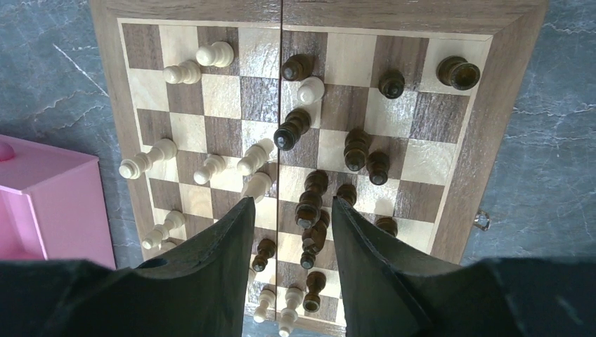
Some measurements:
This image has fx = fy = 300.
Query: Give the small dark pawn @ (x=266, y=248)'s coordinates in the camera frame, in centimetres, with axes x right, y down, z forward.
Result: (-2.6, 6.7, 25.2)
